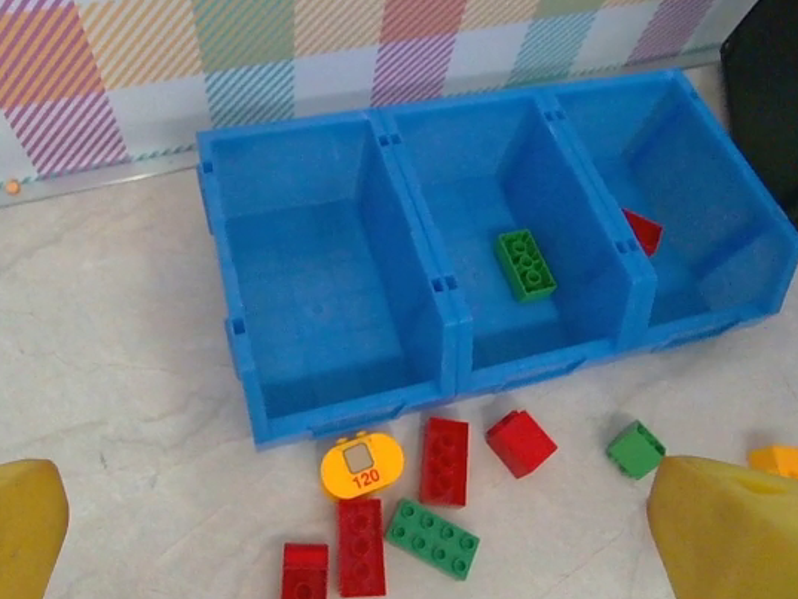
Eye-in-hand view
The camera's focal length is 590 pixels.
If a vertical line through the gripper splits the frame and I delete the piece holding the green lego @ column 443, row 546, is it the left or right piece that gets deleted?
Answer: Right.
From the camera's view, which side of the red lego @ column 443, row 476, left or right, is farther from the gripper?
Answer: Right.
